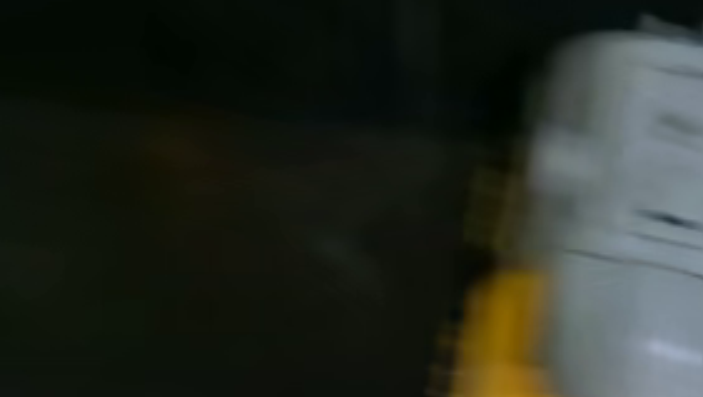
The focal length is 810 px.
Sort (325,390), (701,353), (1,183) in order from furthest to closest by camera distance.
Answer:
1. (1,183)
2. (325,390)
3. (701,353)

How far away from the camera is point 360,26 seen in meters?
0.26

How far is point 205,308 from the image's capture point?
0.23 m

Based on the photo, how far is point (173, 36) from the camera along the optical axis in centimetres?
26.2

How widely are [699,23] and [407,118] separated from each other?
0.314ft

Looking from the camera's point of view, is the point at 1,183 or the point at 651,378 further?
the point at 1,183

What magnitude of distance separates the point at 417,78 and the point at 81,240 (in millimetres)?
115

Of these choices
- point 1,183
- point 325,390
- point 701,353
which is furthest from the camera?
point 1,183

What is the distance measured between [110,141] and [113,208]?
0.89 inches

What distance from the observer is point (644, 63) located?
174mm

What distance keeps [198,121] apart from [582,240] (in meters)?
0.13

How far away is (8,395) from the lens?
0.724ft

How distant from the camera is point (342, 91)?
0.25 metres

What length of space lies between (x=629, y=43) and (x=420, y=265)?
0.287 ft

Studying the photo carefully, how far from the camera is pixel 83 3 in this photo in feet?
0.87

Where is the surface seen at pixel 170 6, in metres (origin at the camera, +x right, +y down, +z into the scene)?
(-0.060, -0.064, 0.266)

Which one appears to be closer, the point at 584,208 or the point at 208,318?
the point at 584,208

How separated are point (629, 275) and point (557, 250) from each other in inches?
0.57

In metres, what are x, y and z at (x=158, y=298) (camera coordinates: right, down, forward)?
(-0.057, 0.029, 0.231)

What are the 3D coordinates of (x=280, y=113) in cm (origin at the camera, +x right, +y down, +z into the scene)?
(-2.3, -2.6, 25.2)

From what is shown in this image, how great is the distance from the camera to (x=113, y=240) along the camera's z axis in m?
0.24

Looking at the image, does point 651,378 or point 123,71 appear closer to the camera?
point 651,378

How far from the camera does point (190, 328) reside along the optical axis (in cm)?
22.8
